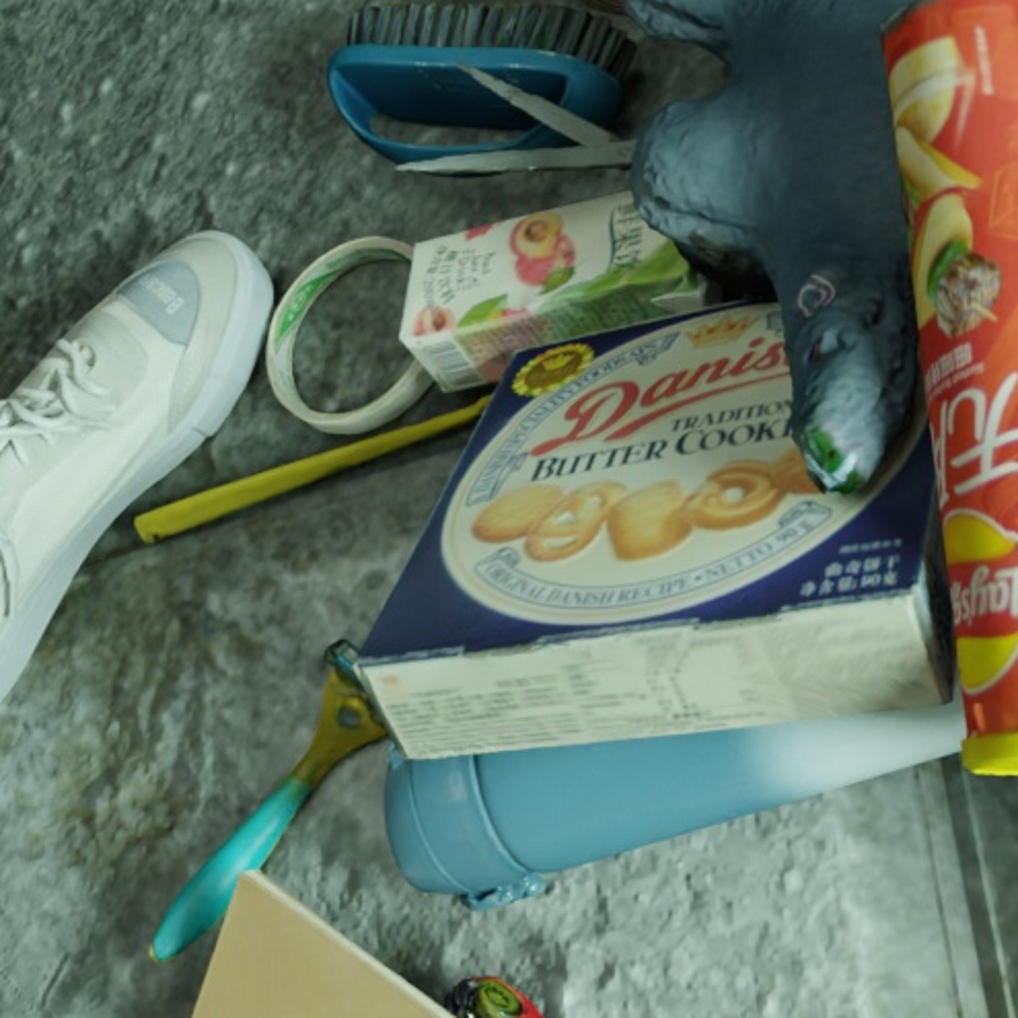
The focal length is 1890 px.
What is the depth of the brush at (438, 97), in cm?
79.3
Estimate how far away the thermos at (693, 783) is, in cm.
62.3
